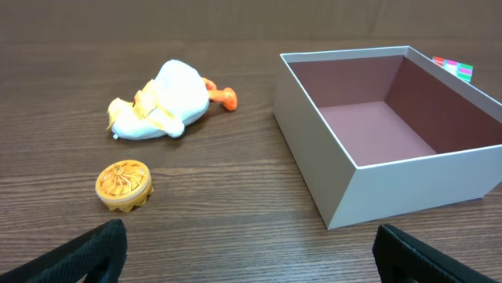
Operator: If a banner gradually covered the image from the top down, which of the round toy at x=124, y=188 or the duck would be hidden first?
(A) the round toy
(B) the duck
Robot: B
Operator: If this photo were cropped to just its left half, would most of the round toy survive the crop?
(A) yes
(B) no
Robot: A
